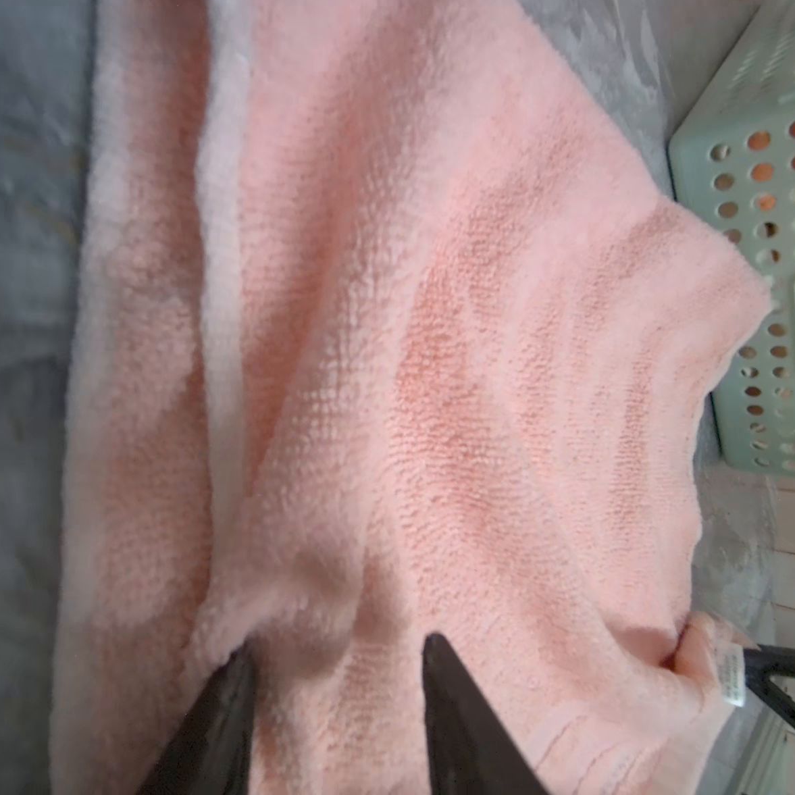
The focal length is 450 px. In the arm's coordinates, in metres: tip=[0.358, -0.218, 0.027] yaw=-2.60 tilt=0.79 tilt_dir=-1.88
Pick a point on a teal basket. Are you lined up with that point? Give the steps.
Teal basket: pixel (789, 146)
Where the gripper would land if it went straight down: (327, 660)
Error right in the picture ≈ 0.245 m
Error up in the picture ≈ 0.169 m
Picture right, in the arm's axes = (cos(yaw), sin(yaw)) = (cos(-2.60), sin(-2.60)) = (-0.857, -0.516)
Picture up, in the arm's axes = (-sin(yaw), cos(yaw)) = (0.516, -0.857)
Move = error right × picture right + error up × picture up = 0.245 × (-0.857, -0.516) + 0.169 × (0.516, -0.857) = (-0.123, -0.271) m
Goal = tip + move = (0.358, -0.218) + (-0.123, -0.271) = (0.235, -0.489) m
Length of the move = √((-0.123)² + (-0.271)²) = 0.298 m
Lined up (within 0.02 m)? 0.298 ≥ 0.02, so no
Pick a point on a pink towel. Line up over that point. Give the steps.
Pink towel: pixel (298, 394)
Where the gripper would land if it went straight down: (327, 660)
Error right in the picture ≈ -0.009 m
Error up in the picture ≈ 0.052 m
Picture right, in the arm's axes = (cos(yaw), sin(yaw)) = (cos(-2.60), sin(-2.60)) = (-0.857, -0.516)
Picture up, in the arm's axes = (-sin(yaw), cos(yaw)) = (0.516, -0.857)
Move = error right × picture right + error up × picture up = -0.009 × (-0.857, -0.516) + 0.052 × (0.516, -0.857) = (0.035, -0.040) m
Goal = tip + move = (0.358, -0.218) + (0.035, -0.040) = (0.393, -0.258) m
Length of the move = √(0.035² + (-0.040)²) = 0.053 m
Lined up before moving (within 0.02 m)? 0.053 ≥ 0.02, so no
